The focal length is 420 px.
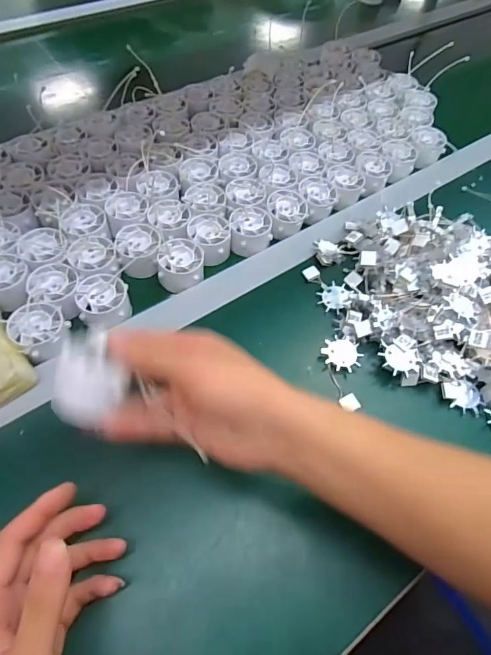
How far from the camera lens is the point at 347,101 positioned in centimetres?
63.6

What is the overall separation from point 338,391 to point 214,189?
0.284 m

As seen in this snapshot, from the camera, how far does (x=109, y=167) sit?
52.5cm

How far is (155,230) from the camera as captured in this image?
47.4 centimetres

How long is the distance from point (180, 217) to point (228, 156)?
125 mm

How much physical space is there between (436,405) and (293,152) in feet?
1.203

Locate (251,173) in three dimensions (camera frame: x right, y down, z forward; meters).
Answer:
(0.007, -0.195, 0.534)

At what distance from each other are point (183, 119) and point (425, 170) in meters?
0.346

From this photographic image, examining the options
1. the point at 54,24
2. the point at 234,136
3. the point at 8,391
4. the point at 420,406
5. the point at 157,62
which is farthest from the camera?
the point at 157,62

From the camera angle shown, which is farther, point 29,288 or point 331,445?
point 29,288

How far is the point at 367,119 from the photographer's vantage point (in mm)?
613

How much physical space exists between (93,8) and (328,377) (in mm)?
869

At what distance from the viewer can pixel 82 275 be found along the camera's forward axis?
0.437m

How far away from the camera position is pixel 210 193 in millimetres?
511

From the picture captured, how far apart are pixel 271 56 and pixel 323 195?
0.332m

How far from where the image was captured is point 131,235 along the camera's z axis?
0.467 metres

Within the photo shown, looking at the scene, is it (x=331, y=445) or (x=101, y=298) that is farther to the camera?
(x=101, y=298)

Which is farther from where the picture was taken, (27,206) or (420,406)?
(27,206)

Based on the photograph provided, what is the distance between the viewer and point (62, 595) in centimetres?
23.4

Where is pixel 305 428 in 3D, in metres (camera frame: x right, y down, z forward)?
(0.039, 0.066, 0.276)

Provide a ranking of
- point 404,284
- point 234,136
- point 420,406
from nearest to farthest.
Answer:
1. point 420,406
2. point 404,284
3. point 234,136

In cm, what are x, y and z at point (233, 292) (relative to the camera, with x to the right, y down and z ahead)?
(-1.3, -3.9, 46.0)

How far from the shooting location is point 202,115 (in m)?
0.595
